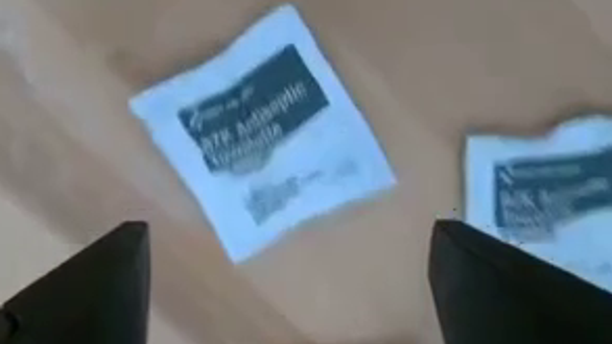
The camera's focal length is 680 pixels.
closer: the point at (328, 240) or the point at (42, 303) - The point at (42, 303)
lens-to-point at (301, 88) distance - 0.170 meters
range to the point at (408, 140) - 0.181 meters
depth at the point at (479, 130) - 0.183 meters
line length the point at (301, 88) to the point at (42, 303) - 0.106 meters
the point at (481, 140) z-depth - 0.183 meters
the point at (226, 63) to the point at (479, 130) straight line - 0.069 meters
